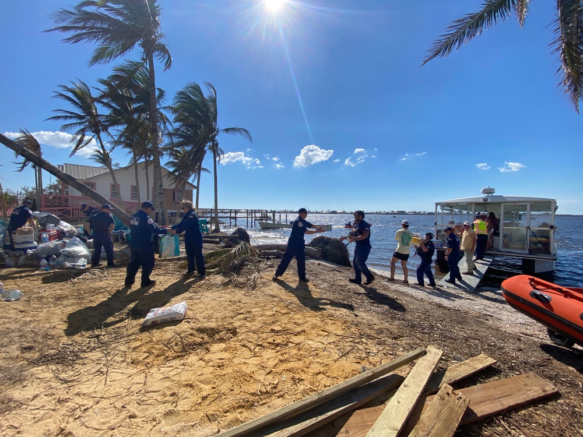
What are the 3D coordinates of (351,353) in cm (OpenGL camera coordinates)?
(64, -145, -267)

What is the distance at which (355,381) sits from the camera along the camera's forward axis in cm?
204

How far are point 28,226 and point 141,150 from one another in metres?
13.5

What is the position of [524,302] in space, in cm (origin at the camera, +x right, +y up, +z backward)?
(310, -112, -330)

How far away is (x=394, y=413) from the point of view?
174 centimetres

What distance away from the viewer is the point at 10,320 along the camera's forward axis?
3293mm

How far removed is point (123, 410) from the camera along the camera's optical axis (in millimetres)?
1878

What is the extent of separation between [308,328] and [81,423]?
226 centimetres

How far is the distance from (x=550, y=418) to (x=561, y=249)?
2765cm

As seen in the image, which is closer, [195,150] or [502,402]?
[502,402]

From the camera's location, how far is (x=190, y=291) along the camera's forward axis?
4.64 meters

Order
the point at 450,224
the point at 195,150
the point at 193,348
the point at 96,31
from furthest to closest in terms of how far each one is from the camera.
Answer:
the point at 195,150 > the point at 450,224 > the point at 96,31 > the point at 193,348

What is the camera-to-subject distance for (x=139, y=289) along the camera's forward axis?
4.73 metres

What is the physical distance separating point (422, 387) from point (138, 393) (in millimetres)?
2309

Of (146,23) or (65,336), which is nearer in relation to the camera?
(65,336)

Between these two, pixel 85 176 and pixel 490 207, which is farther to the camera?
pixel 85 176

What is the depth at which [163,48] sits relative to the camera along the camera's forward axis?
1055 centimetres

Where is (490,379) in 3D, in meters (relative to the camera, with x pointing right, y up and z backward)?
(1.84, -1.49, -2.30)

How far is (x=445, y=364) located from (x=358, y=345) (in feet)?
2.81

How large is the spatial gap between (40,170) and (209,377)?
84.9 ft

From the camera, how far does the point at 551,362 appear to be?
2.70m

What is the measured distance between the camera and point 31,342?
2.79m

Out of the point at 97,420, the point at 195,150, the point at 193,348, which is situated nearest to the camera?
the point at 97,420
